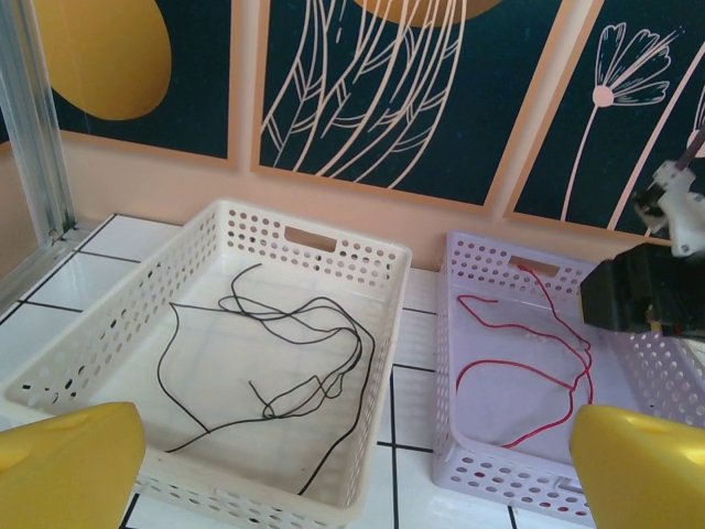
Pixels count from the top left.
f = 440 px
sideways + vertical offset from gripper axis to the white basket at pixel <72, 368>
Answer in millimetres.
Left by 226 mm / down by 155 mm
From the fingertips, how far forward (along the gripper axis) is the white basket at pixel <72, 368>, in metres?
0.204 m
